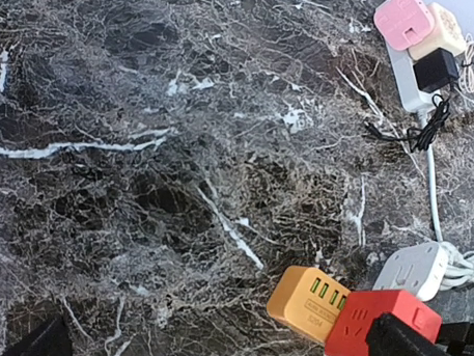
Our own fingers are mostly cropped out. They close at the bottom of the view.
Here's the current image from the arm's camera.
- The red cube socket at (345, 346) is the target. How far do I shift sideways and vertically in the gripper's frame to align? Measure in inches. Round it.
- 4 inches to the right, 5 inches down.
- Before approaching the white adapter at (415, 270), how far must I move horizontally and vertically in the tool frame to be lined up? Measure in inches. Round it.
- 6 inches to the right, 4 inches down.
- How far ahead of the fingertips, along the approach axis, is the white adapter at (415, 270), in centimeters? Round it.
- 13 centimeters.
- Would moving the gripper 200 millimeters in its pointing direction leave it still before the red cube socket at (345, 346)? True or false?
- False.
